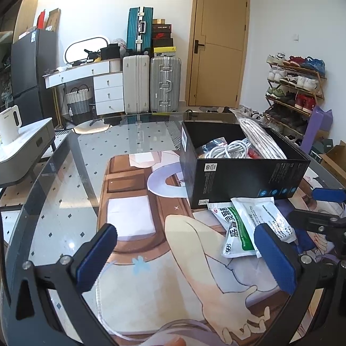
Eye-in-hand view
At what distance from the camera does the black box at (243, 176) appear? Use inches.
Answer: 6.9
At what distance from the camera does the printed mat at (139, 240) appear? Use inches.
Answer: 6.5
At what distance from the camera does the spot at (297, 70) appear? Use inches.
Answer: 39.7
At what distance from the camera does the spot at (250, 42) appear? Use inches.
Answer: 67.9
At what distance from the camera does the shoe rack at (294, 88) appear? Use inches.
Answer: 43.1
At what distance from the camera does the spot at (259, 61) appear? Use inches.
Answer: 67.8
